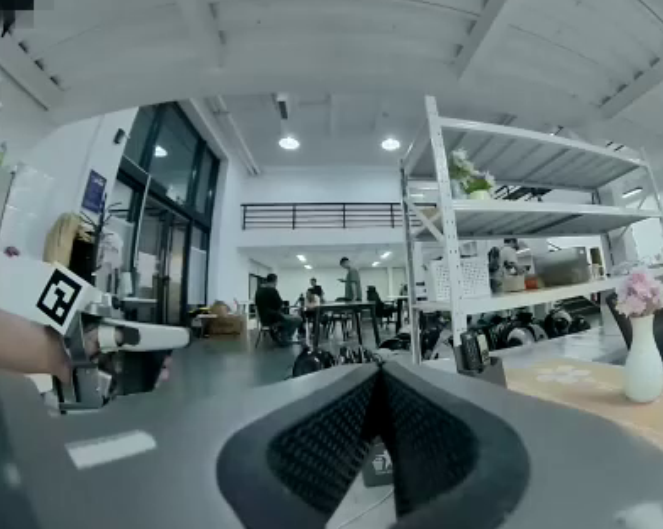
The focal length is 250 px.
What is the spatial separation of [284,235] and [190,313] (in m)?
2.888

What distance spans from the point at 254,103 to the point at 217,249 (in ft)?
11.162

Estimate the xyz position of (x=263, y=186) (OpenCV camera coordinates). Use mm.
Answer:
(-1953, -2131, 7018)

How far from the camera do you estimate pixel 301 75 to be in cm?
160.3

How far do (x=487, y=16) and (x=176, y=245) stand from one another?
587.1cm

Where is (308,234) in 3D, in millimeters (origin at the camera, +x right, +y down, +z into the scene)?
(-595, -775, 6613)

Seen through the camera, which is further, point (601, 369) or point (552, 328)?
point (552, 328)

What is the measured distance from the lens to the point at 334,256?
6518mm

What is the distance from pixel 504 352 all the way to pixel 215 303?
5.717m

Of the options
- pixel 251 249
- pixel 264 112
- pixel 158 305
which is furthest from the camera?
pixel 251 249

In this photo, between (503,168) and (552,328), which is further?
(552,328)

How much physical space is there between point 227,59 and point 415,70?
146.8 centimetres

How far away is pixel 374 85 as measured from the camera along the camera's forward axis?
65.61 inches

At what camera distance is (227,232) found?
6408 millimetres

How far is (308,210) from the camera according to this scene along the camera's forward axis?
21.988ft

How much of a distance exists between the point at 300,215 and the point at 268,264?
5.108ft

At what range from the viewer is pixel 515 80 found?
161.0 centimetres

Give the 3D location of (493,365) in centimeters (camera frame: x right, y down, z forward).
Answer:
(45.6, 31.0, 63.3)

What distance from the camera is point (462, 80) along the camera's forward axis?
157.2 centimetres

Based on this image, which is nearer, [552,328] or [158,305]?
[552,328]

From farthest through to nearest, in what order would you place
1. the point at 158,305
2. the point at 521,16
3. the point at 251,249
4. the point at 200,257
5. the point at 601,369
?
the point at 251,249 → the point at 200,257 → the point at 158,305 → the point at 521,16 → the point at 601,369

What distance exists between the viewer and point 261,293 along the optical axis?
4.421 m

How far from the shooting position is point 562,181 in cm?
148.1
